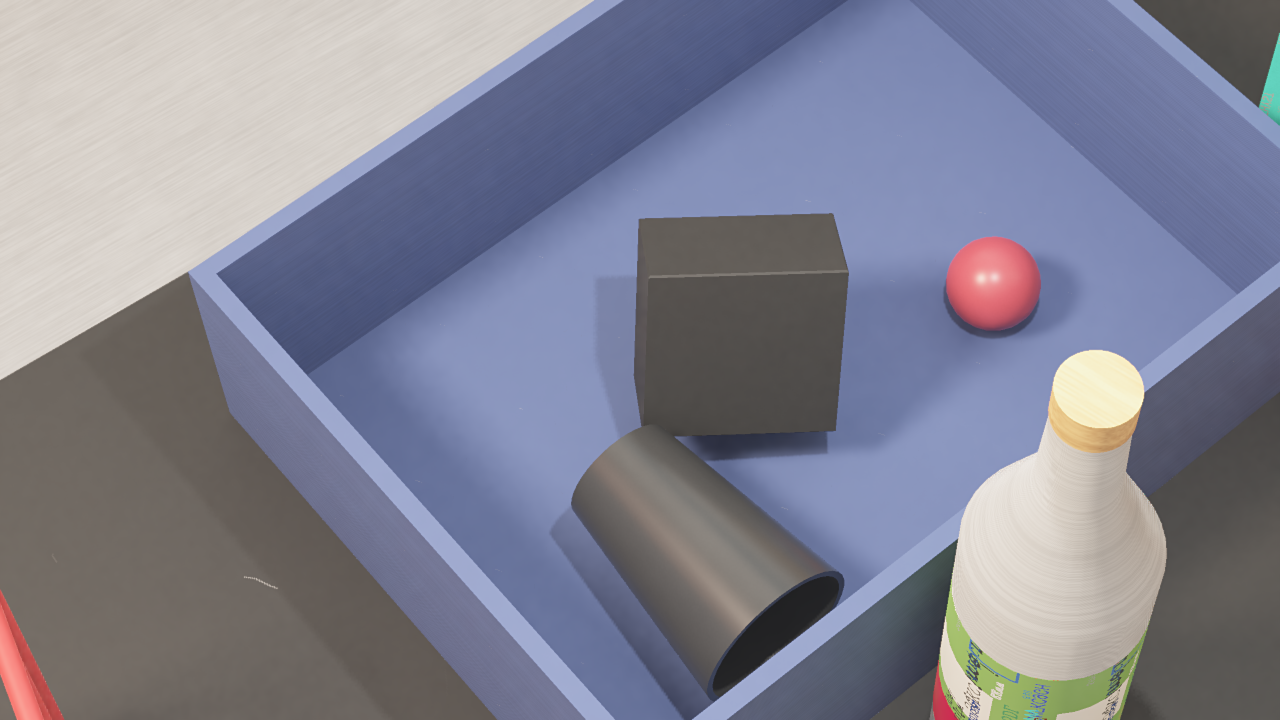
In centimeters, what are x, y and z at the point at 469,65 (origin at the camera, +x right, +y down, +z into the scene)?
(-13.7, -23.6, 228.8)

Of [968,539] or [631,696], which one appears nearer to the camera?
[968,539]

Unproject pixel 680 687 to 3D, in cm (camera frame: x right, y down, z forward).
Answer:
(1.7, 14.0, 122.2)

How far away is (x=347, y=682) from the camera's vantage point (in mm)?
1230

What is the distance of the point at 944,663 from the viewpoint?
112.3cm

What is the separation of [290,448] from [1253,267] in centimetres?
44.0

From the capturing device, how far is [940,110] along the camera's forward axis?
1372 mm

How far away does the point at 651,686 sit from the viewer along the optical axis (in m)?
1.22

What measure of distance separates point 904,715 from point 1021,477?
0.23 m

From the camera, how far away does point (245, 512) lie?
4.178 feet

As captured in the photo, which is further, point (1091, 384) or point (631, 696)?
point (631, 696)

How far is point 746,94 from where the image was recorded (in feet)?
4.53

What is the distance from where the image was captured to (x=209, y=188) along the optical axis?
7.326 feet

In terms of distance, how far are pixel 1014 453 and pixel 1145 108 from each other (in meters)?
0.17

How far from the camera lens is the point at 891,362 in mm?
1302

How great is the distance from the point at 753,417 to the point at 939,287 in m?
0.13

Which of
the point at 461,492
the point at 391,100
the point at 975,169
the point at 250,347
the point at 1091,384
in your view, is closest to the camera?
the point at 1091,384
